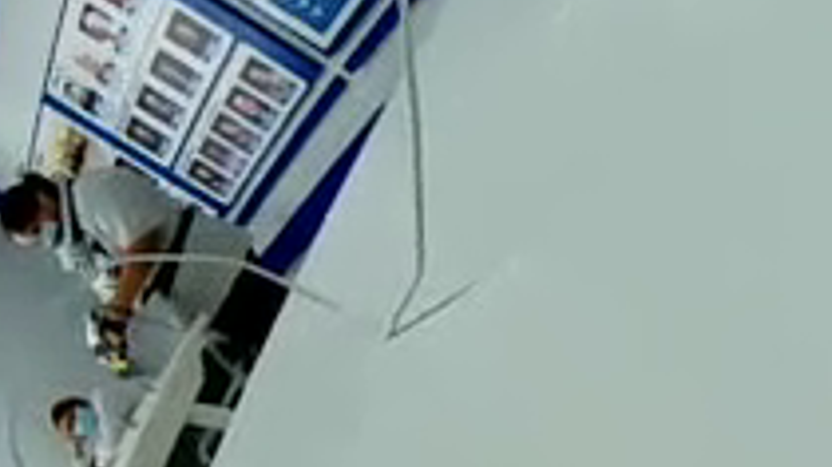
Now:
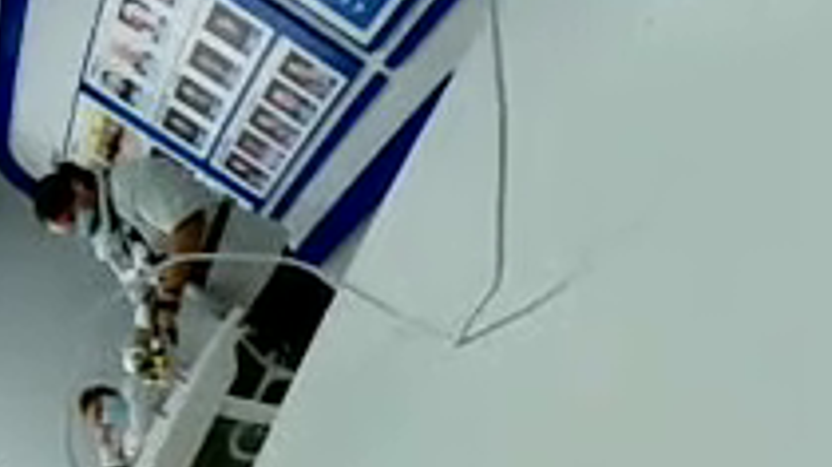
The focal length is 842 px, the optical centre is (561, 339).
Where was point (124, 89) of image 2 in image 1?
[87, 99]
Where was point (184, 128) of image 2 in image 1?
[146, 137]
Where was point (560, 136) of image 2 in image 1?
[492, 129]
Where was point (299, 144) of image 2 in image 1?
[261, 149]
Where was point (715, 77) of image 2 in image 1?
[631, 62]
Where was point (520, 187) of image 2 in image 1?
[454, 181]
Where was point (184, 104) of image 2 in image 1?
[146, 113]
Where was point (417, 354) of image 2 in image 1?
[357, 347]
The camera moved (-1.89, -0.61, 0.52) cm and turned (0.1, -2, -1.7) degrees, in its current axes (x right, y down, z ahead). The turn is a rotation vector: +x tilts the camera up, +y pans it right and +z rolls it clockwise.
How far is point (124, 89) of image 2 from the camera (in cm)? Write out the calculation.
Same point in image 1: (87, 99)
Lens distortion: too large to triangulate
Depth by eye: about 310.4 cm
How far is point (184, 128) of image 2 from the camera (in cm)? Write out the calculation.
Same point in image 1: (146, 137)
Lens distortion: too large to triangulate
Depth by eye: about 322.2 cm
